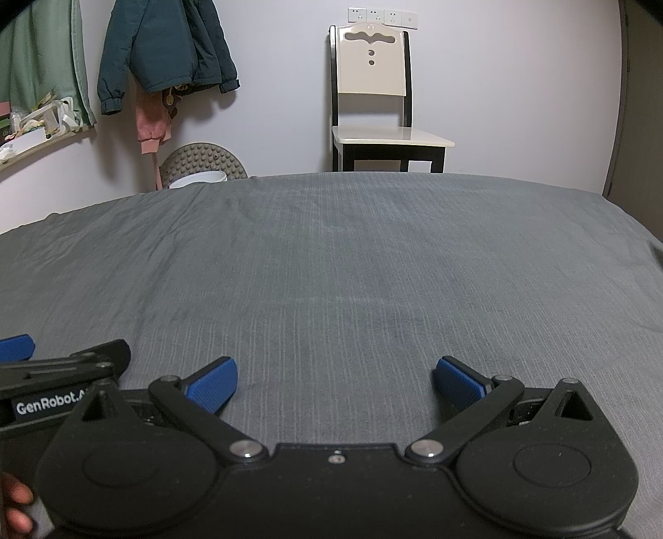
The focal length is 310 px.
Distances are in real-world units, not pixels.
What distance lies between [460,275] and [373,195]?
161mm

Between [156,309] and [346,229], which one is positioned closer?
[156,309]

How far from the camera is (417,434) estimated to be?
0.117m

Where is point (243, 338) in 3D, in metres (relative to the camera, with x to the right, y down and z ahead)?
(-0.053, 0.027, 0.162)

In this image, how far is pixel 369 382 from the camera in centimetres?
14.1

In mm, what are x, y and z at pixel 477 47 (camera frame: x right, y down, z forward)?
(696, -1215, 1091)

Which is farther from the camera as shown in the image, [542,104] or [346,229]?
[542,104]

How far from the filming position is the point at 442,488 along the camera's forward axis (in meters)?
0.046

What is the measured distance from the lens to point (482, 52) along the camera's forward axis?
110.6cm

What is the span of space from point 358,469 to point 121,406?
0.066m

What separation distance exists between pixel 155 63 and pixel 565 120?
2.114 meters

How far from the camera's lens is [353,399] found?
0.439 ft

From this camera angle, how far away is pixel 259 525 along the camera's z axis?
0.040m

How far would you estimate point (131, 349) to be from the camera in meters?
0.150

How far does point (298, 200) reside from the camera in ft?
1.029

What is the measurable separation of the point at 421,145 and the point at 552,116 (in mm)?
1156

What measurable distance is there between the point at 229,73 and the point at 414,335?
1.367 metres

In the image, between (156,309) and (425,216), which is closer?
(156,309)

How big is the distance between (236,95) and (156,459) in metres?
1.511

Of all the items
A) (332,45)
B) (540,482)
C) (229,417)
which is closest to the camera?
(540,482)

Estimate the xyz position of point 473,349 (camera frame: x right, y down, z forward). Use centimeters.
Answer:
(7.2, 3.3, 15.6)

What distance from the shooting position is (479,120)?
4.354ft

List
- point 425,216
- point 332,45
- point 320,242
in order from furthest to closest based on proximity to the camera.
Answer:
point 332,45, point 425,216, point 320,242
